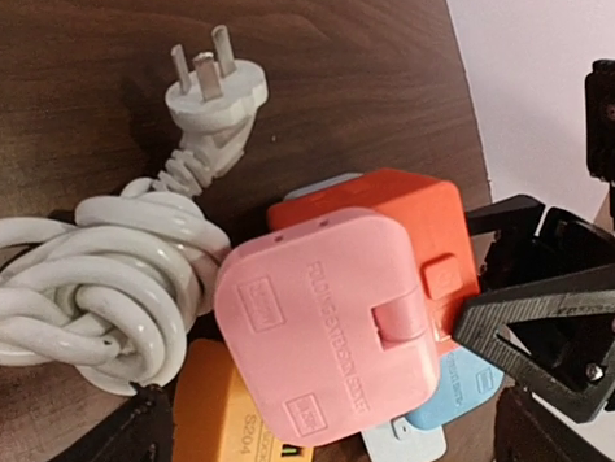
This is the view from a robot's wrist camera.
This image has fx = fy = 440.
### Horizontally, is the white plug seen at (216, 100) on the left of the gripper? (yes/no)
yes

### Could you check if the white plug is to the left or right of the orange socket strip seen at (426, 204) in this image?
left

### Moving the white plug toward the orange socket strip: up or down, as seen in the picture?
down

